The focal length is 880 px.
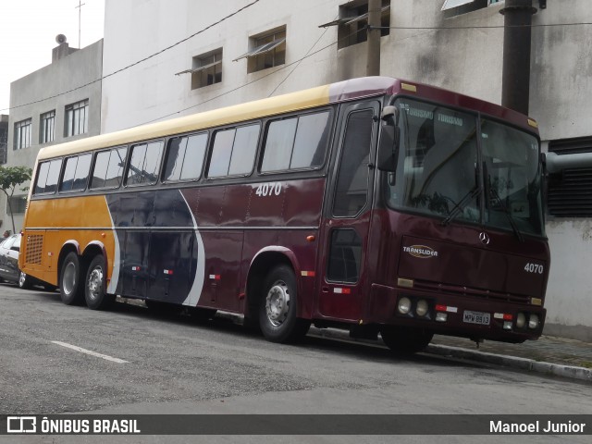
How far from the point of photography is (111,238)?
1667cm

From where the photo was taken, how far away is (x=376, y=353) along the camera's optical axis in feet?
39.3

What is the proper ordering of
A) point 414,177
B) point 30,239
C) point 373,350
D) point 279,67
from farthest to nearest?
point 279,67 > point 30,239 > point 373,350 > point 414,177

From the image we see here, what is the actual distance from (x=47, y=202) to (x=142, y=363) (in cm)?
1135

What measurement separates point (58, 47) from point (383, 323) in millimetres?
35826

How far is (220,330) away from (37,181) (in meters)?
8.31

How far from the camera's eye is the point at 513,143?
11.6 meters

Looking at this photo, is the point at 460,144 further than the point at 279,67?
No

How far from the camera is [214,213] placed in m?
13.6

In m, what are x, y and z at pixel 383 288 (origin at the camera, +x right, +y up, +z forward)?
(1.01, -0.77, 10.26)

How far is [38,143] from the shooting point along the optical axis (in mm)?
41812

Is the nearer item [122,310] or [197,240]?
[197,240]

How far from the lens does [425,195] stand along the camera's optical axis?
10555mm

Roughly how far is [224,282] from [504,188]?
4424 millimetres

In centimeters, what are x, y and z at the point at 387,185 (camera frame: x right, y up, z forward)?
(107, 43, 1037)

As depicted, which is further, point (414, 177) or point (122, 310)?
point (122, 310)

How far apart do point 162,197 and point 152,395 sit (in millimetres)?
8170

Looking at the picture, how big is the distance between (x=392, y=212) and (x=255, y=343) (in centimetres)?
290

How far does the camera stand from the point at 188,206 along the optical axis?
14305 mm

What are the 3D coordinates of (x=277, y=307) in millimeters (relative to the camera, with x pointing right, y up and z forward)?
(-245, -1163, 12016)

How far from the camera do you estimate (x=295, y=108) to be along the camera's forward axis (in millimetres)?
12227

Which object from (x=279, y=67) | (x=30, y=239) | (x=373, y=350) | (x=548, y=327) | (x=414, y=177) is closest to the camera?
(x=414, y=177)

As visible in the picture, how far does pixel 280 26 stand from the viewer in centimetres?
2419
